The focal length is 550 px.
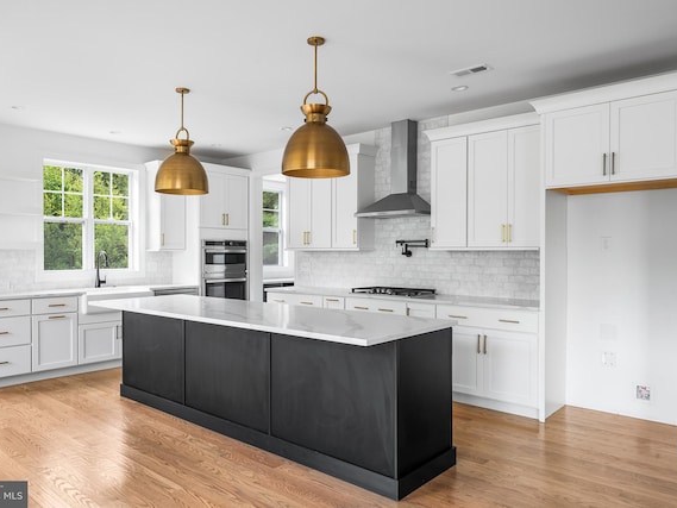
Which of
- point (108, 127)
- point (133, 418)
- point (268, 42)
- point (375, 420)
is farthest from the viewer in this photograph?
point (108, 127)

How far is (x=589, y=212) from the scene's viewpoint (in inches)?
179

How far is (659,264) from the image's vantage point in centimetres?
421

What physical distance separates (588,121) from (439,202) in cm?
150

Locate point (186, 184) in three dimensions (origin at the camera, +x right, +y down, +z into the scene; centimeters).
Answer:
(-110, -50, 392)

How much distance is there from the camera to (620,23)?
325 cm

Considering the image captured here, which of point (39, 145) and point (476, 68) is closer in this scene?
point (476, 68)

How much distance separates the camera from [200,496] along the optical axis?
2869 mm

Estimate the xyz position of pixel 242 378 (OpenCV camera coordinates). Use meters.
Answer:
(-0.66, 0.85, 3.71)

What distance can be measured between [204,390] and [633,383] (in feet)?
10.9

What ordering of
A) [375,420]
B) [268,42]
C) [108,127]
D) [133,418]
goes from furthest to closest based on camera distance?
[108,127] → [133,418] → [268,42] → [375,420]

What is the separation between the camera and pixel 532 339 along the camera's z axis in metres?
4.27

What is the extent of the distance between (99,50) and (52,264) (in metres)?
3.33

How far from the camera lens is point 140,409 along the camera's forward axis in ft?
14.5

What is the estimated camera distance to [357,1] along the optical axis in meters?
2.96

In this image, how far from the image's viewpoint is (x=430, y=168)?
217 inches

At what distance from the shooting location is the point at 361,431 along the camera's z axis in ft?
10.0

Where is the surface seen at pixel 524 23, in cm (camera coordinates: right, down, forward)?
(109, -136, 326)

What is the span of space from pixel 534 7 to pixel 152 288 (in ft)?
15.8

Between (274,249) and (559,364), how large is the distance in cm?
529

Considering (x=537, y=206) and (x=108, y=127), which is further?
(x=108, y=127)

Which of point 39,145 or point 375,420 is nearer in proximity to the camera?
point 375,420

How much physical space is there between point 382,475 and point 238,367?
4.22ft
